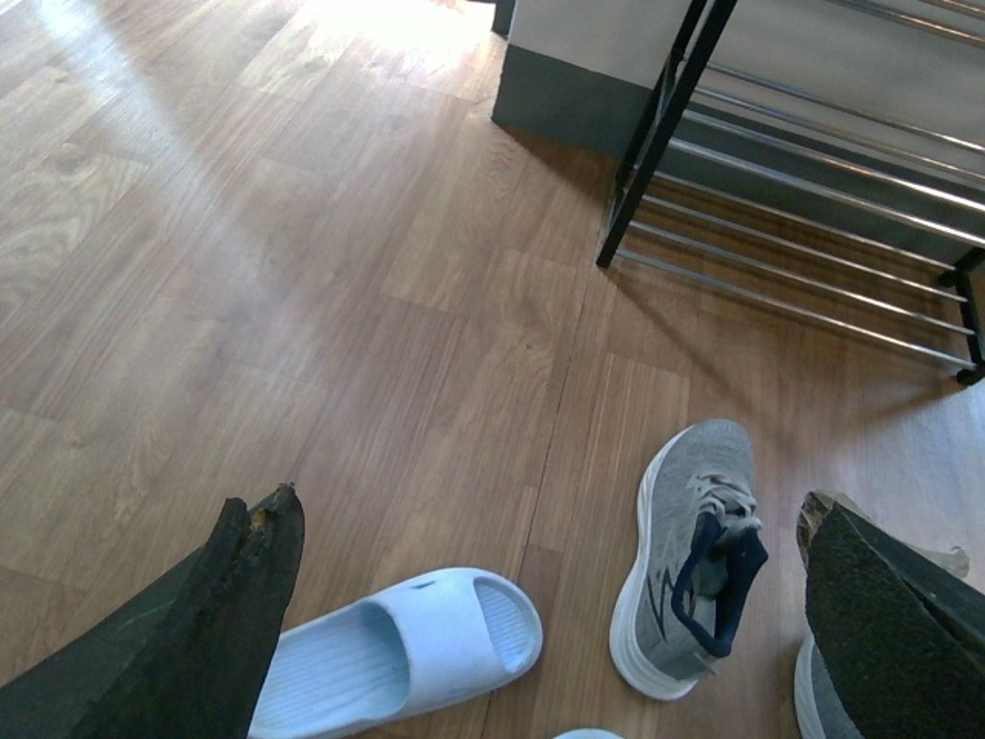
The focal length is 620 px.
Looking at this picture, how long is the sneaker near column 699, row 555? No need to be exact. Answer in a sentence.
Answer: The overall length of the sneaker near column 699, row 555 works out to 0.24 meters.
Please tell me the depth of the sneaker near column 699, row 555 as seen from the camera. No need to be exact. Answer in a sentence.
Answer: Relative to the camera, the sneaker near column 699, row 555 sits at a depth of 0.48 meters.
